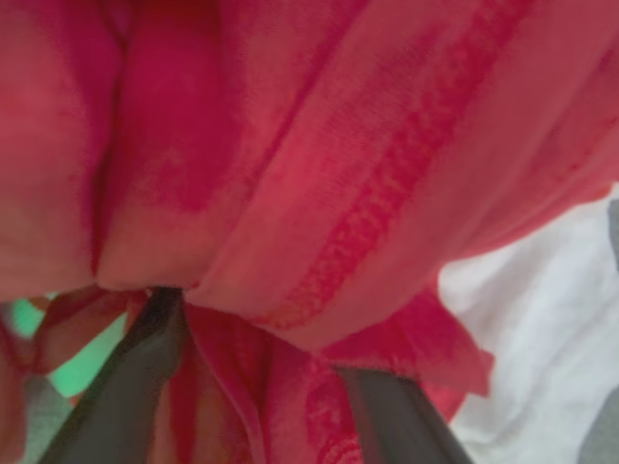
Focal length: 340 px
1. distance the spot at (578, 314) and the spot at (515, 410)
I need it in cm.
The distance is about 3 centimeters.
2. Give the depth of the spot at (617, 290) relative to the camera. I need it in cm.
10 centimeters.
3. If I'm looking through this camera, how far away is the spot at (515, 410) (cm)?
Close to 10 centimeters.
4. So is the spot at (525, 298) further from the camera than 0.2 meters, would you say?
No.
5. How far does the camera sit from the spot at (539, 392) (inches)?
4 inches from the camera.
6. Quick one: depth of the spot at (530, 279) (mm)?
Somewhere near 95 millimeters.
